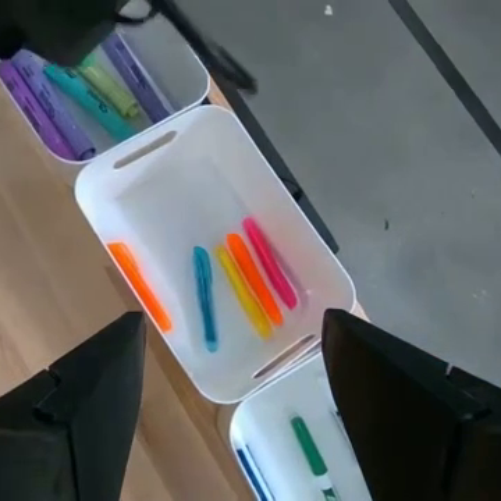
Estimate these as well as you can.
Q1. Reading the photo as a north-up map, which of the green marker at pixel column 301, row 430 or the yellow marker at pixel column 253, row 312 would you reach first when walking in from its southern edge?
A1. the green marker

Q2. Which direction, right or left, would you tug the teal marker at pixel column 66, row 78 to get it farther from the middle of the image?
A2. left

